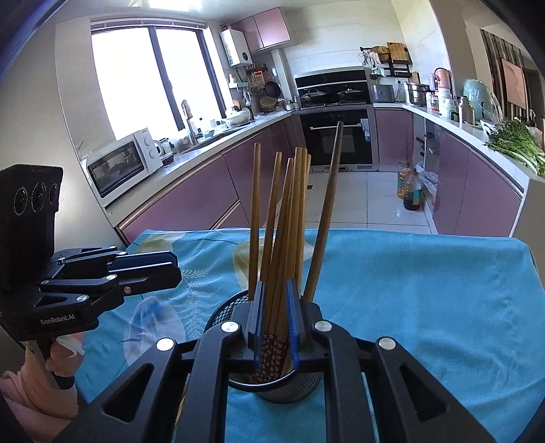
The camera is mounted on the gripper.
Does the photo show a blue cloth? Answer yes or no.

Yes

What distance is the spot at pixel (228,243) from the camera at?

Estimated at 380 mm.

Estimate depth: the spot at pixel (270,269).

Somewhere near 147 mm.

